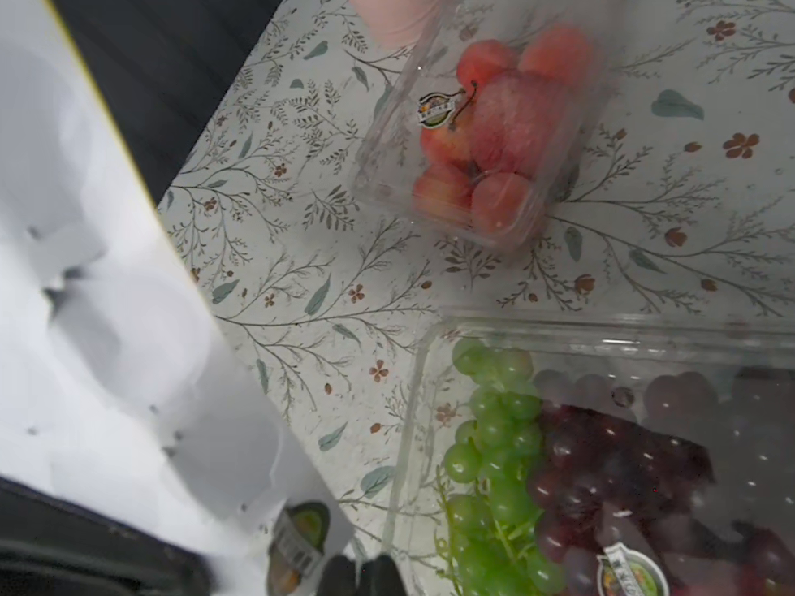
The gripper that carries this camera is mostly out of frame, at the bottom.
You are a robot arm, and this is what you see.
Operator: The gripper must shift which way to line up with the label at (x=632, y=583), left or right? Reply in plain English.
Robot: The answer is right.
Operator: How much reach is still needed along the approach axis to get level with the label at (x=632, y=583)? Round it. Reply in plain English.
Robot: I'd say 2 inches.
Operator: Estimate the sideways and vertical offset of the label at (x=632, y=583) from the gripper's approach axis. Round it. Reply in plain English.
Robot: Move the gripper 3 inches right and 3 inches down.
